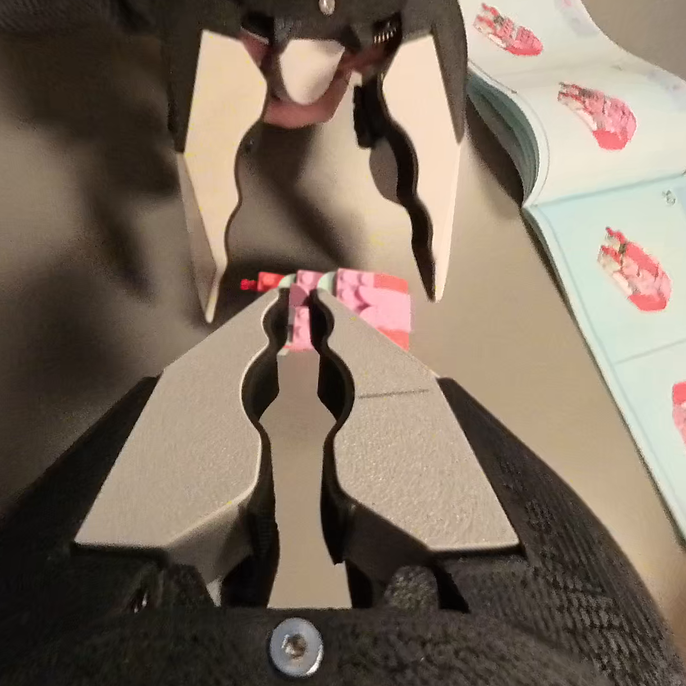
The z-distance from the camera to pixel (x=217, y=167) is 16.0 cm.
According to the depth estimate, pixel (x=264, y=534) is 19.2 cm from the camera.
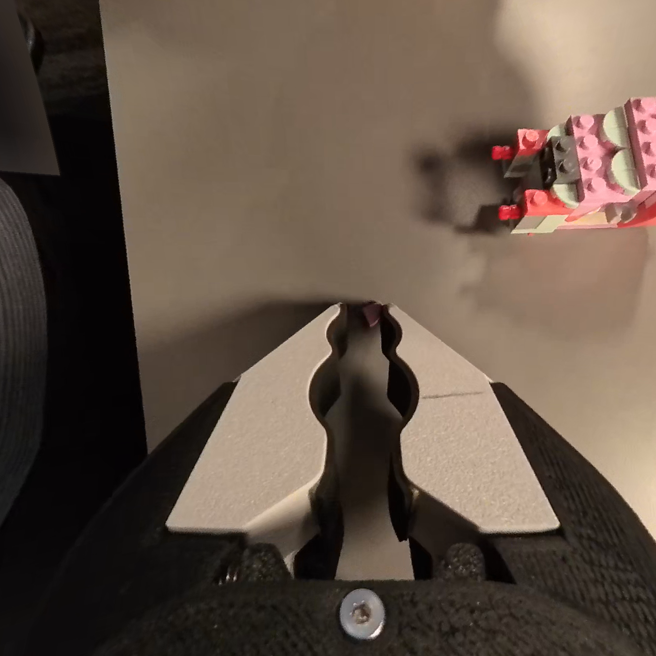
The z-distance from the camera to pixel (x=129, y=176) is 18.4 cm.
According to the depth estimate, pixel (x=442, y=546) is 6.7 cm from the camera.
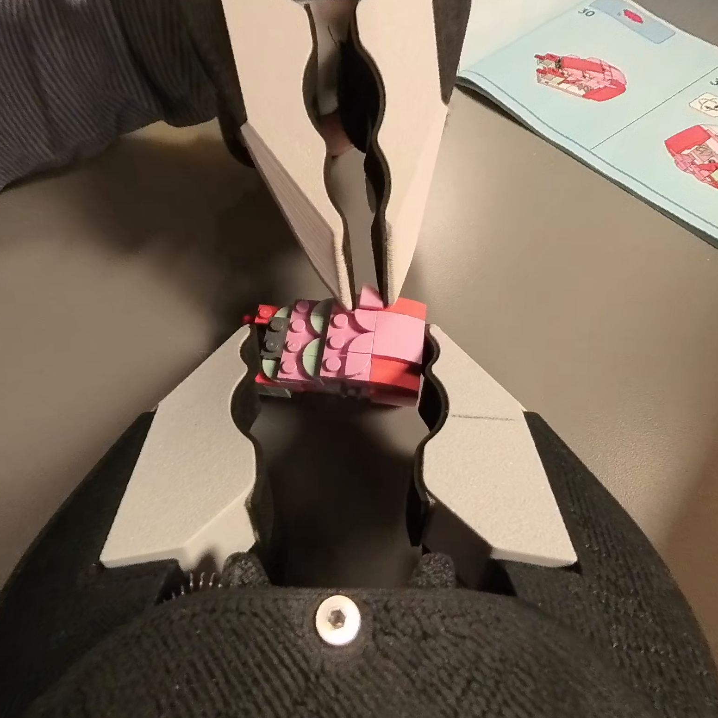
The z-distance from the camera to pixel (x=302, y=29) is 11.3 cm.
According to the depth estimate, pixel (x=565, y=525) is 6.8 cm from the camera.
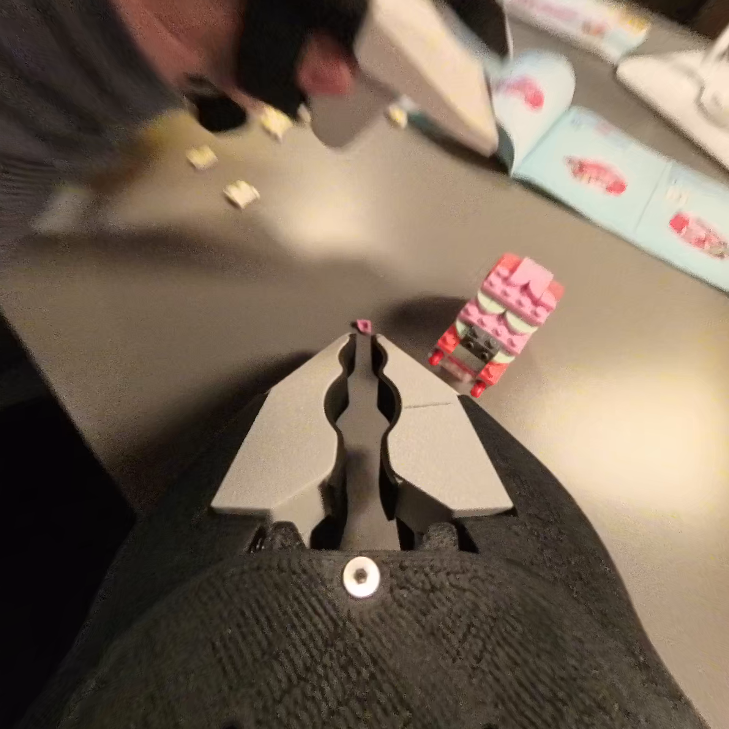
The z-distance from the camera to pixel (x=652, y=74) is 33.0 cm.
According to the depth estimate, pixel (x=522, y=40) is 34.1 cm from the camera.
